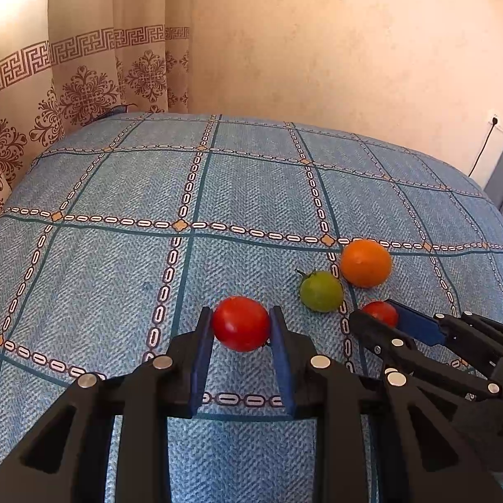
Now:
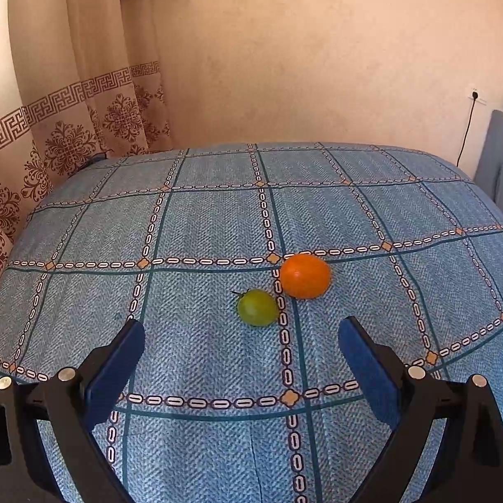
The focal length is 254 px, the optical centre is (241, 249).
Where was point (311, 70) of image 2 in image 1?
[342, 64]
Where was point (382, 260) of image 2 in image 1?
[425, 259]
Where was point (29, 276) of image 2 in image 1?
[29, 227]
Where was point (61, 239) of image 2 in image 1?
[73, 187]
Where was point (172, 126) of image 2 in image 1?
[191, 95]
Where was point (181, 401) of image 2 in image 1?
[236, 398]
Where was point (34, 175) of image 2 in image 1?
[47, 117]
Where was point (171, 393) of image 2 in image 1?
[224, 388]
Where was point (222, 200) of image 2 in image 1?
[268, 171]
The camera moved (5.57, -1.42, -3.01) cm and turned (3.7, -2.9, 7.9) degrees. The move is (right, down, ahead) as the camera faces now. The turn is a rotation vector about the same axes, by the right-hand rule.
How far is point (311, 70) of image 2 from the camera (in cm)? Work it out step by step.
Match in image 1: (342, 64)
Lens distortion: too large to triangulate
Depth by eye ≈ 79.2 cm
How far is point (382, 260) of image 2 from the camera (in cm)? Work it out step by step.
Match in image 1: (425, 259)
Lens distortion: too large to triangulate
Depth by eye ≈ 23.1 cm
